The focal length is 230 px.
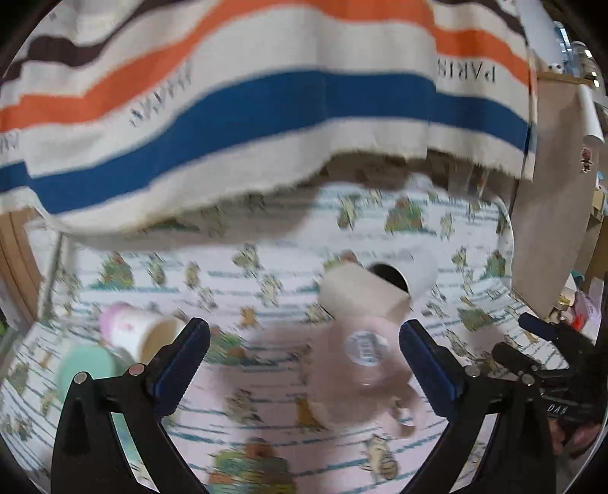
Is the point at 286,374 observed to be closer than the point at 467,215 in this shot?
Yes

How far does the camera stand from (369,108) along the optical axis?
240mm

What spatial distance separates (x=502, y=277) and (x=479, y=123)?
356 millimetres

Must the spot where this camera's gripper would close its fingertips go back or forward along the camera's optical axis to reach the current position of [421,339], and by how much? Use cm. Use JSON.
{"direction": "back", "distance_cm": 4.2}

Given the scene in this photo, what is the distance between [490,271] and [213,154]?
0.585 m

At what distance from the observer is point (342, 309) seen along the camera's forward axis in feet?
0.904

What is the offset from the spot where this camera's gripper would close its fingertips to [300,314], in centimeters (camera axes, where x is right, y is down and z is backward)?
(-0.3, 4.9, -18.5)

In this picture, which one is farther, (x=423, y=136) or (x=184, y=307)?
(x=184, y=307)

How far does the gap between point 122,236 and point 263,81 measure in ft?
1.038

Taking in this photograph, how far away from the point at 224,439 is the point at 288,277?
0.250 metres

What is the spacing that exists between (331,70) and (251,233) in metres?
0.247

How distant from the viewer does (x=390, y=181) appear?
0.387 metres

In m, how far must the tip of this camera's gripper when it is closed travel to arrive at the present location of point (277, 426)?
0.136

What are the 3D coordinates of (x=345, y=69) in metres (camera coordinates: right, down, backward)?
(0.052, -0.224, -0.215)

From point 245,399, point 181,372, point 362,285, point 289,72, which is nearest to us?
point 181,372

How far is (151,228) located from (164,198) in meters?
0.130

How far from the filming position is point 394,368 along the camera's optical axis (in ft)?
0.470

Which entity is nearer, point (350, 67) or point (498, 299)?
point (350, 67)

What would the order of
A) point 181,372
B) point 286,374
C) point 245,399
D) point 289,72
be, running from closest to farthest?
point 181,372, point 289,72, point 245,399, point 286,374

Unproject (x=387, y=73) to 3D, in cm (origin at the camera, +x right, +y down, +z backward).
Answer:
(10.2, -21.7, -20.6)

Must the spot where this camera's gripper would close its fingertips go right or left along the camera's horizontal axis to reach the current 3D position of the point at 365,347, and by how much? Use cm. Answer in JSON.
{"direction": "right", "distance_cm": 4.6}

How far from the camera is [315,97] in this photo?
191mm

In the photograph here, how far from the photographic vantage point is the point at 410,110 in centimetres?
21.9

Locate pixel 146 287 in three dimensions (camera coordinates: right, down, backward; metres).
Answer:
(-0.262, 0.056, -0.325)

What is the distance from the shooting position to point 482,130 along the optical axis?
252mm

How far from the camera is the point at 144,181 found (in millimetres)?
218

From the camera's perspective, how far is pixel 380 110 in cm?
23.6
